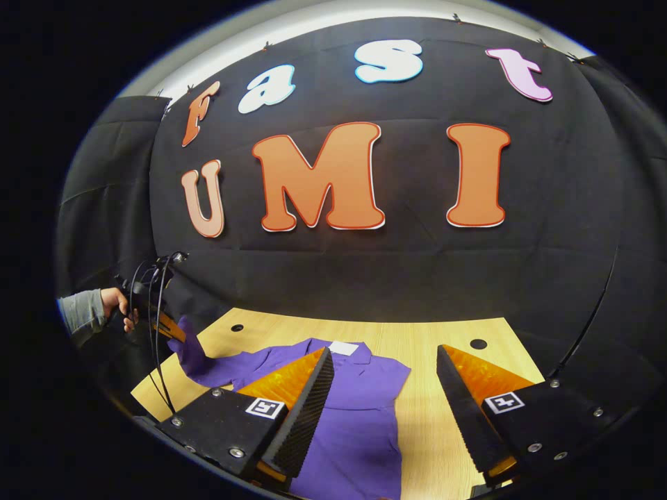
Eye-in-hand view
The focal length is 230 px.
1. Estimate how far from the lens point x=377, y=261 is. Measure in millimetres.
596 mm
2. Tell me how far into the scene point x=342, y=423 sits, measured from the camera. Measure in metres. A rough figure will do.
0.31 m
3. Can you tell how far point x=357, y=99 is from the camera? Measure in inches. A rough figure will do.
17 in
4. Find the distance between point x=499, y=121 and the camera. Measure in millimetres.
329 mm
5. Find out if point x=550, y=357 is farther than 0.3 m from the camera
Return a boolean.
true
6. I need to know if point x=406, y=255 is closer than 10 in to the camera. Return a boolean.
false
